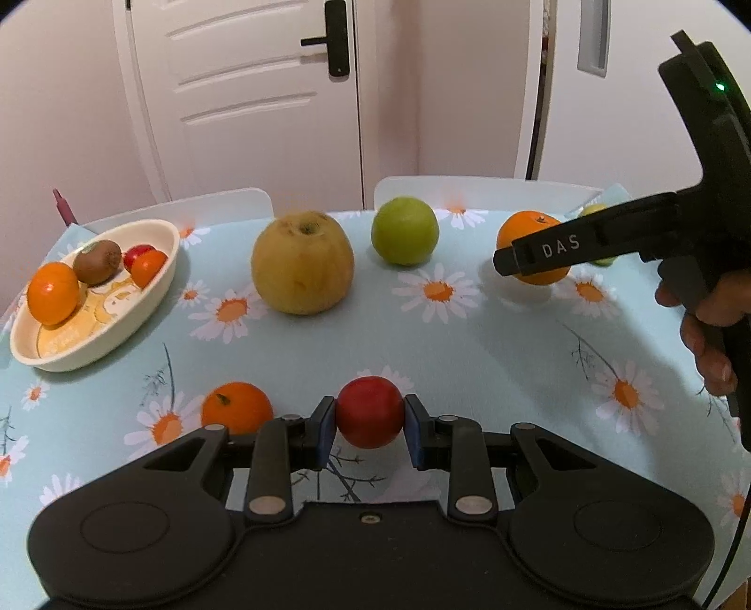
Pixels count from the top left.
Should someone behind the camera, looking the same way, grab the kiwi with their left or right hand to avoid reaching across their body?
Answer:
left
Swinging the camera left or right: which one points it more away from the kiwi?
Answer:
right
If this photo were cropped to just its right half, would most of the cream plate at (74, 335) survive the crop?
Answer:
no
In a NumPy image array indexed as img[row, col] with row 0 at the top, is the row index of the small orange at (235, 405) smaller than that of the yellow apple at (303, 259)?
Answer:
no
